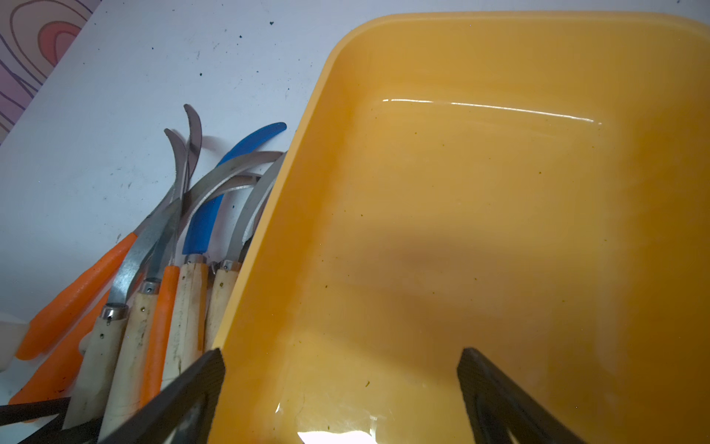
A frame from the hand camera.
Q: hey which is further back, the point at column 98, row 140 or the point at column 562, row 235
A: point at column 98, row 140
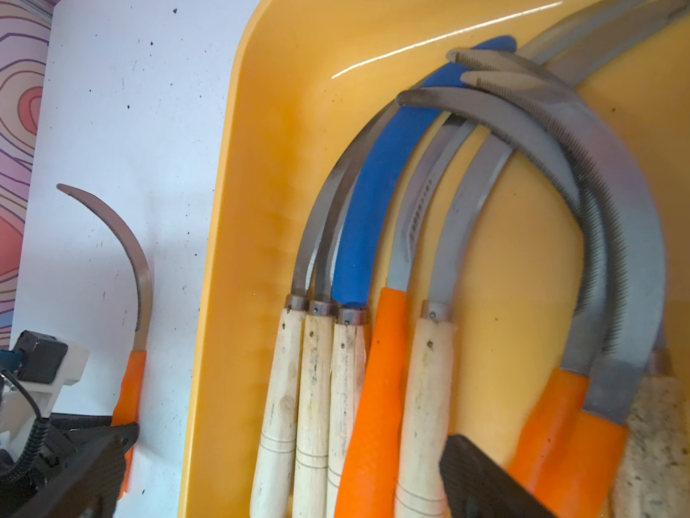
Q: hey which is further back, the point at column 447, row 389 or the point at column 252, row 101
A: point at column 252, row 101
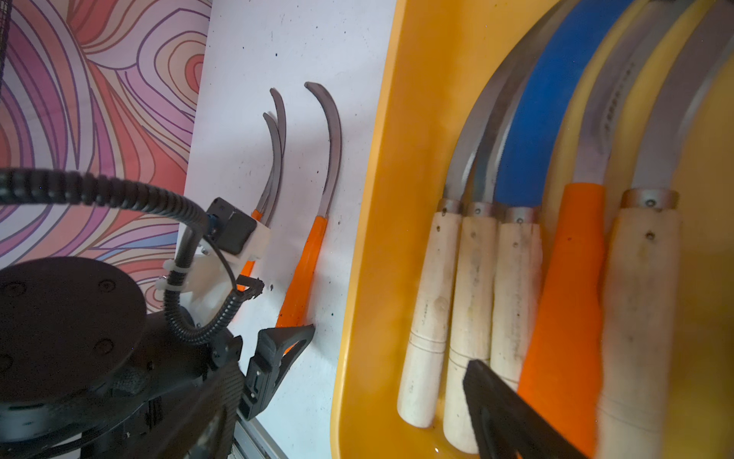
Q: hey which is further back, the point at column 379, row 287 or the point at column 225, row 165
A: point at column 225, row 165
